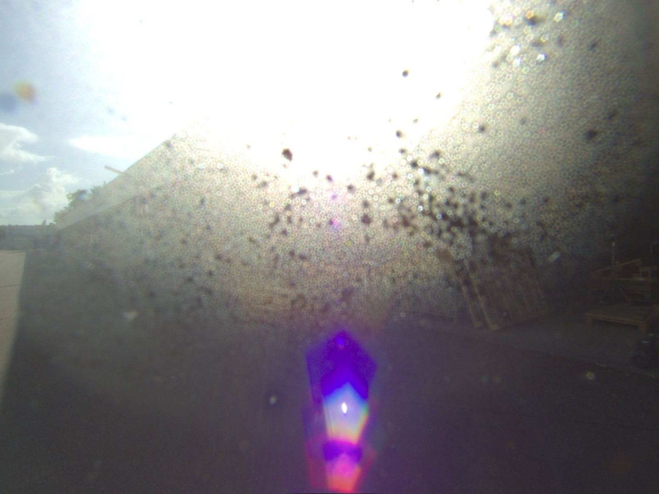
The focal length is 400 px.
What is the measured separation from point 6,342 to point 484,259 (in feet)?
24.4

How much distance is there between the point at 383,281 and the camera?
27.0ft

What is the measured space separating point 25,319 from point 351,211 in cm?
734

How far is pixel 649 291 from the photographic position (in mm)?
7482

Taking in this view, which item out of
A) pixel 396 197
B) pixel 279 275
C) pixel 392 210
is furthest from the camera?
pixel 279 275

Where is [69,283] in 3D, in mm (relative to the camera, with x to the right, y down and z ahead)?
(-9067, 1236, 14172)

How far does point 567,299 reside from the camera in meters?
7.86

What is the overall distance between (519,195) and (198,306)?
877 cm

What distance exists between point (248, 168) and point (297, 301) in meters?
16.0

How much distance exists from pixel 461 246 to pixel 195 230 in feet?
61.1

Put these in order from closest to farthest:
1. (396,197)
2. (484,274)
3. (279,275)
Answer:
(484,274), (396,197), (279,275)

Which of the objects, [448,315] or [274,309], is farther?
[274,309]

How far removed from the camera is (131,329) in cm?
667

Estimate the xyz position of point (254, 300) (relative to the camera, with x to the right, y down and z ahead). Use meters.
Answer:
(-1.73, 1.20, 9.31)

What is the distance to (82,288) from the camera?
1282 centimetres

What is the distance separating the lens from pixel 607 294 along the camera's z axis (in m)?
8.13

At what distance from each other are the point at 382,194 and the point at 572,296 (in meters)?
4.87

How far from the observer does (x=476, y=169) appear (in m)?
18.4

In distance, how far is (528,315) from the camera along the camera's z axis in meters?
6.66

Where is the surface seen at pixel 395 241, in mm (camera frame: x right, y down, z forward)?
(1260, -103, 7708)

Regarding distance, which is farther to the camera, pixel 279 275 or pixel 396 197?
pixel 279 275

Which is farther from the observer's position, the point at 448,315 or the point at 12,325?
the point at 12,325

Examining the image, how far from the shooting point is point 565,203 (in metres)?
12.4
